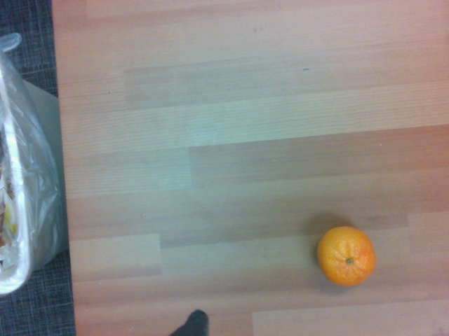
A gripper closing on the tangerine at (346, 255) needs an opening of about 0.050 meters.
